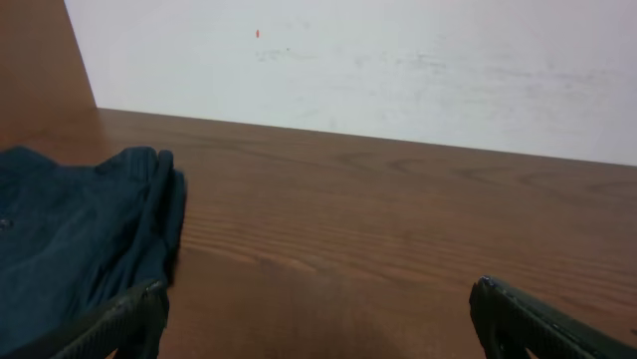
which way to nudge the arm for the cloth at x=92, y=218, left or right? left
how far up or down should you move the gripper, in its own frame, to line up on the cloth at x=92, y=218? down by 9.7 cm
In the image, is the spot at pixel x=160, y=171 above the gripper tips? yes
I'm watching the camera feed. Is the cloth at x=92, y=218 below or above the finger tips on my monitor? above
